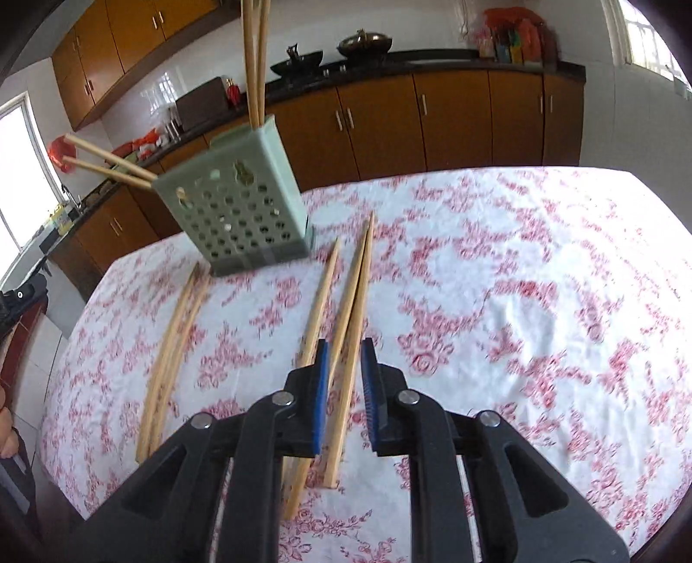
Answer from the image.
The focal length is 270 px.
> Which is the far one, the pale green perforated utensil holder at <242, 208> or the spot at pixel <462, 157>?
the spot at pixel <462, 157>
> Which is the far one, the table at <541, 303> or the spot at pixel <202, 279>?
the spot at pixel <202, 279>
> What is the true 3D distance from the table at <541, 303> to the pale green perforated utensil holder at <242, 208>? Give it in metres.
approximately 0.269 metres
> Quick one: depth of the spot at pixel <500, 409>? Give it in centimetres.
approximately 12.8 centimetres
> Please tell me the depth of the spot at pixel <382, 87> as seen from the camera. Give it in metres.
approximately 0.989 metres
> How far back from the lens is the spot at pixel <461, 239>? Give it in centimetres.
approximately 23.8 centimetres
